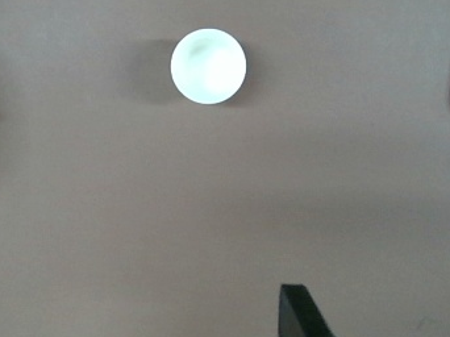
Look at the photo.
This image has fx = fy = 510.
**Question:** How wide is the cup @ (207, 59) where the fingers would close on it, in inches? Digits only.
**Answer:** 3.0

